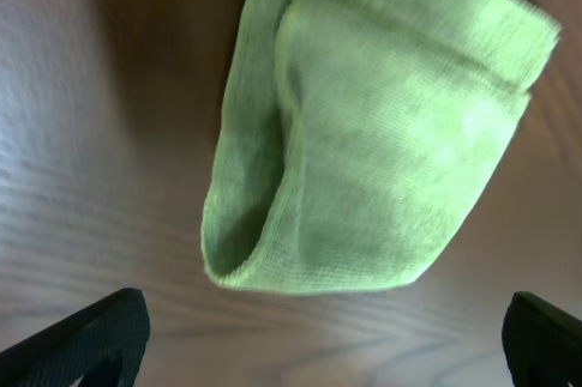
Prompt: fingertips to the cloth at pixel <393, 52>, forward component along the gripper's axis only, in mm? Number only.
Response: 102

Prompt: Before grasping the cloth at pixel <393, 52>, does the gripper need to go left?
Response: No

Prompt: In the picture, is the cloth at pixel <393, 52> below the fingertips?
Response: No

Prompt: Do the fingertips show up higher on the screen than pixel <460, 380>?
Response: Yes

